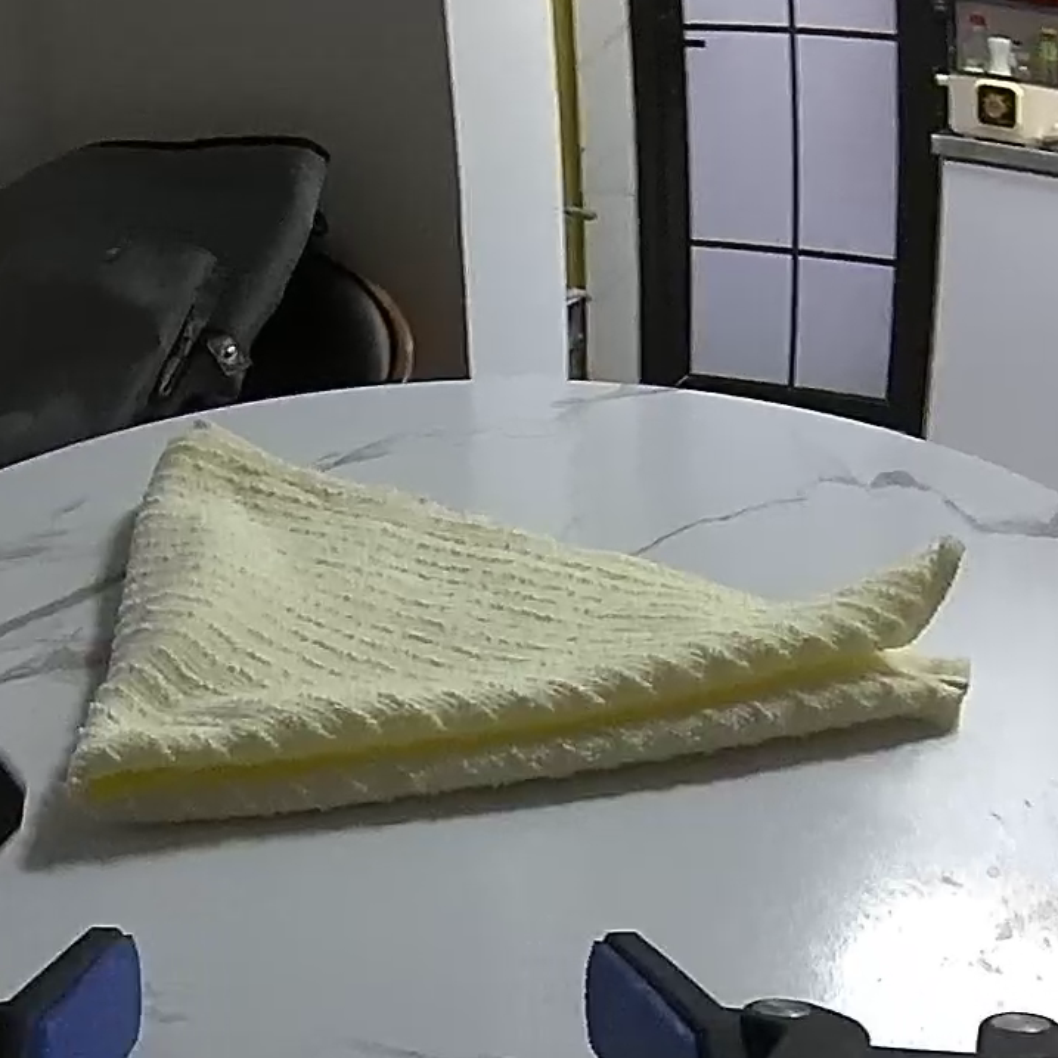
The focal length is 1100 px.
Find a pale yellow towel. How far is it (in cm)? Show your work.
Location: (322, 642)
Edges: (119, 615), (849, 725)
Size in the image = √((849 − 119)² + (725 − 615)²) = 738 px
Real size ≈ 20.0 cm
Distance from the camera = focal length × real size / size in the image = 1100 × 20.0 / 738 = 29.8 cm
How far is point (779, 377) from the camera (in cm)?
245.9
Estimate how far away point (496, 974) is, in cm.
20.4
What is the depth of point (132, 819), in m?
0.251
